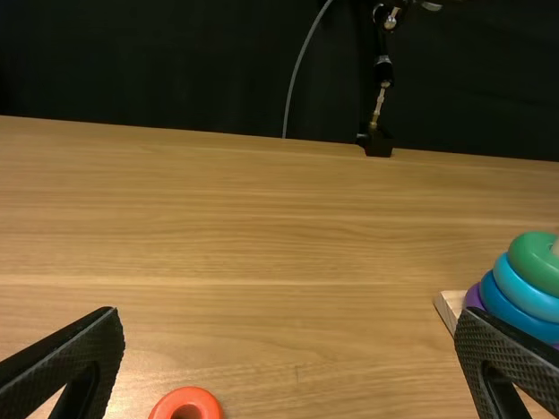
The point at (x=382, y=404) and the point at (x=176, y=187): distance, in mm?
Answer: 323 mm
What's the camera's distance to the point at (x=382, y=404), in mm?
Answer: 234 mm
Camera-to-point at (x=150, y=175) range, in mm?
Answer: 450 mm
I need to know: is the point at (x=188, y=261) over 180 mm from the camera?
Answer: yes
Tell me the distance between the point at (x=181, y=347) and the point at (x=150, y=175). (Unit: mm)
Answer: 263 mm
